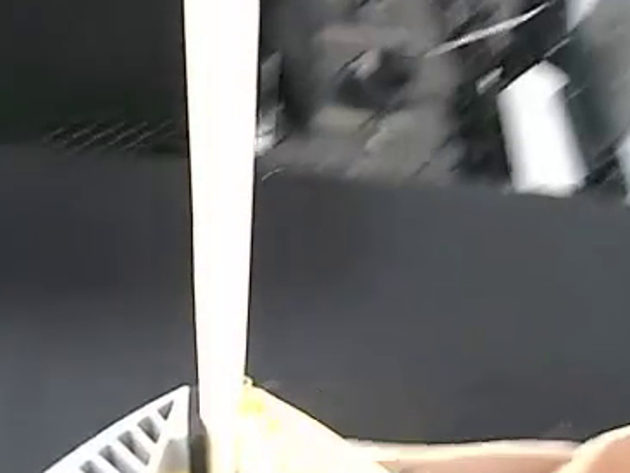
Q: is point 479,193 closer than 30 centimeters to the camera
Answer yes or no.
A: No
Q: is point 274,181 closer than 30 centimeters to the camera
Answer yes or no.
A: No
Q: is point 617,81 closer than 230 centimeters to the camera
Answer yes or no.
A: Yes
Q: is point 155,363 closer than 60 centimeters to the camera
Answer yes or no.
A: Yes
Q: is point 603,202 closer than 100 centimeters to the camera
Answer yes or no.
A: Yes
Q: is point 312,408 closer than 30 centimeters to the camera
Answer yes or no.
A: No
